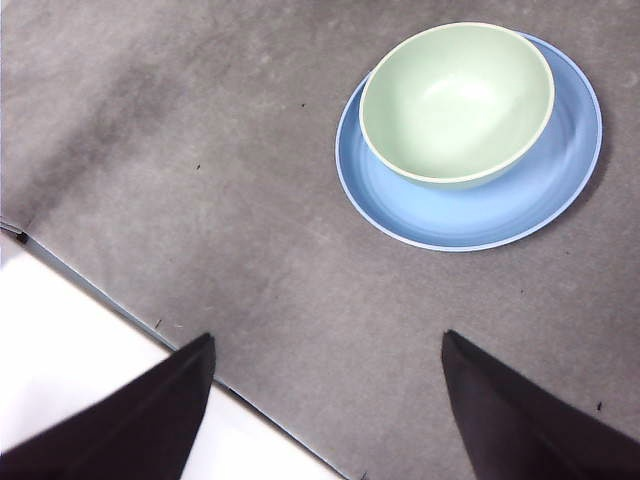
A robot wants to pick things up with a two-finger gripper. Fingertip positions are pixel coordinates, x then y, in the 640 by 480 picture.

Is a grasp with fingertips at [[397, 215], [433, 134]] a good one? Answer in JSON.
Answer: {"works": true}

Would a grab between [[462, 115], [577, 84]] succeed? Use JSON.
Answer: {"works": true}

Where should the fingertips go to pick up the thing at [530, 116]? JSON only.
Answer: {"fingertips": [[355, 140], [425, 129]]}

